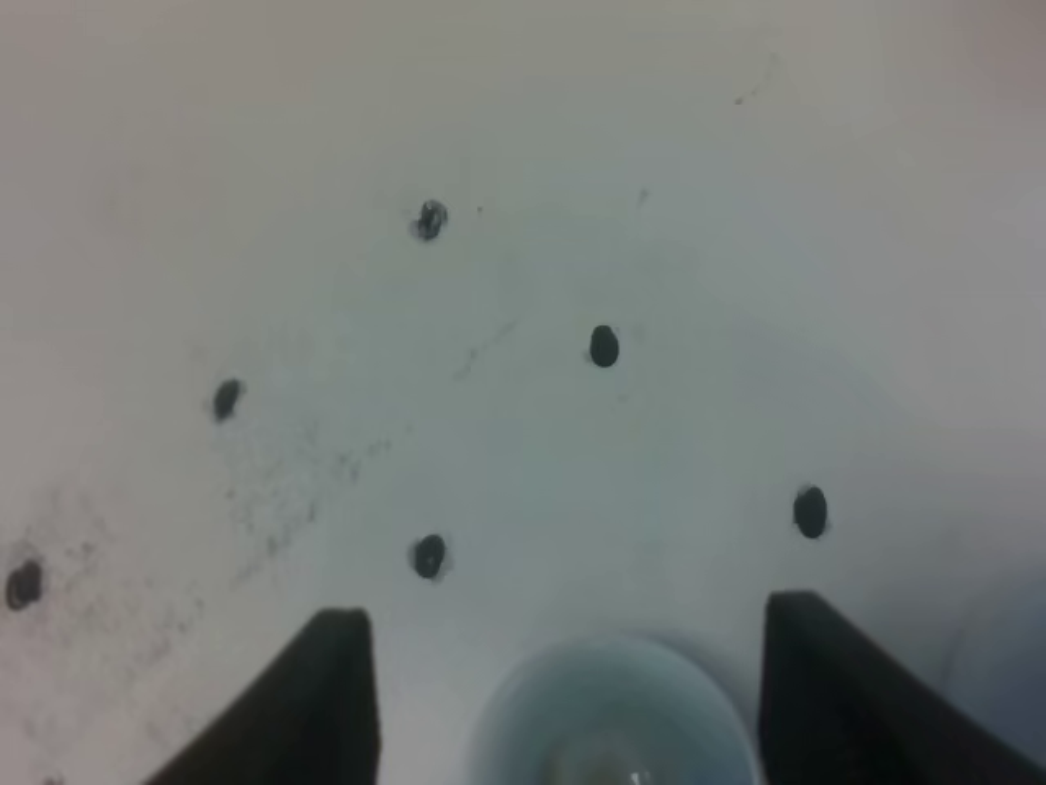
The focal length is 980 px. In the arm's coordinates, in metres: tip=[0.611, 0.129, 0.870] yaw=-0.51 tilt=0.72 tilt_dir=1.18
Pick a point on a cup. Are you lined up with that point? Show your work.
Cup: pixel (613, 720)
Where the gripper would land, going straight down: (591, 685)
Gap right in the picture ≈ 0.004 m
Gap up in the picture ≈ -0.007 m
Picture right, in the arm's axes = (cos(yaw), sin(yaw)) = (cos(-0.51), sin(-0.51)) = (0.873, -0.488)
Picture up, in the arm's axes = (-sin(yaw), cos(yaw)) = (0.488, 0.873)
Move = gap right · picture right + gap up · picture up = 0.004 · (0.873, -0.488) + (-0.007) · (0.488, 0.873) = (0.000, -0.008) m
New position = tip + move = (0.611, 0.129) + (0.000, -0.008) = (0.611, 0.121) m
Distance to move = √(0.000² + (-0.008)²) = 0.008 m
Lined up (within 0.02 m)? 0.008 < 0.02, so yes
